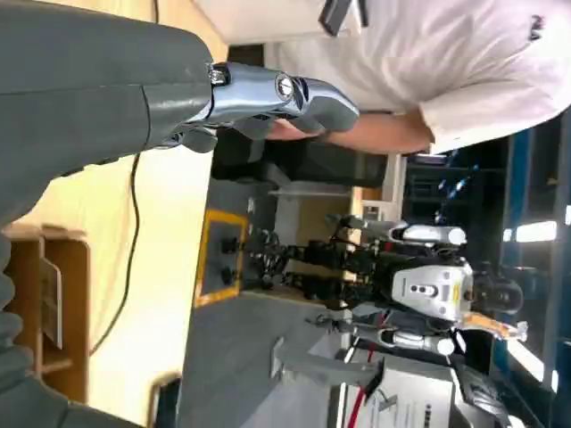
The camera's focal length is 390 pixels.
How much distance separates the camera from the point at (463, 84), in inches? 32 inches
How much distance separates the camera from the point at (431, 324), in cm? 221 centimetres
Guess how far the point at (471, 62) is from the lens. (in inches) 31 inches
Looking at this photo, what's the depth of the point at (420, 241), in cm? 217 centimetres
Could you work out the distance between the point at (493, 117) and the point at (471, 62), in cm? 12 centimetres
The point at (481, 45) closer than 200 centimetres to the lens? yes
